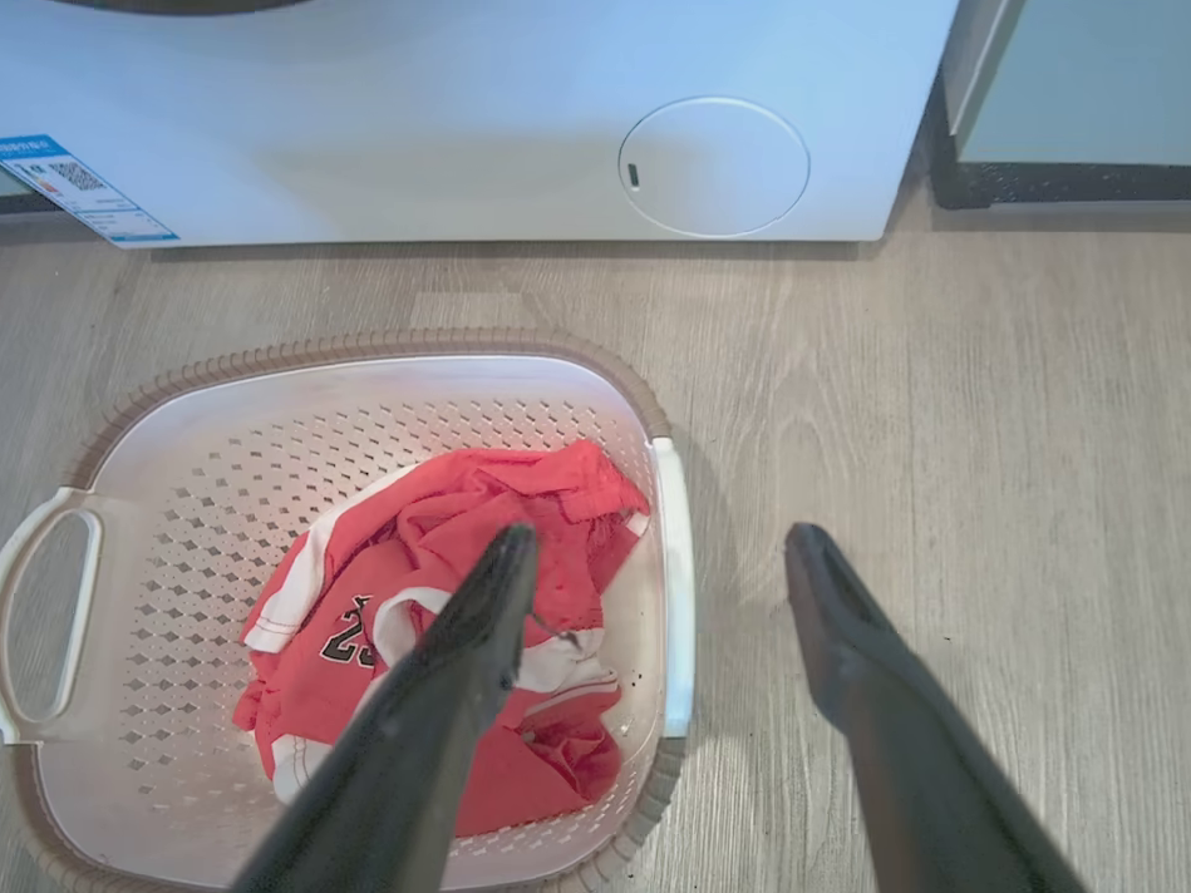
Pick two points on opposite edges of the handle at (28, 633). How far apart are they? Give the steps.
Real size ≈ 11.0 cm
Endpoints: (6, 743), (59, 487)
Size in the image = √((59 − 6)² + (743 − 487)²) = 261 px
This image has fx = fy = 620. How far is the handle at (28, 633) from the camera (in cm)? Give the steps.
Distance from the camera = focal length × real size / size in the image = 620 × 11.0 / 261 = 26.1 cm
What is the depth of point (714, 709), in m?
0.359
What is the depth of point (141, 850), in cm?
25.2
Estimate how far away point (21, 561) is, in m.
0.262
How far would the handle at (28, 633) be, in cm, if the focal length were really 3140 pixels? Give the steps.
Distance from the camera = focal length × real size / size in the image = 3140 × 11.0 / 261 = 132.3 cm
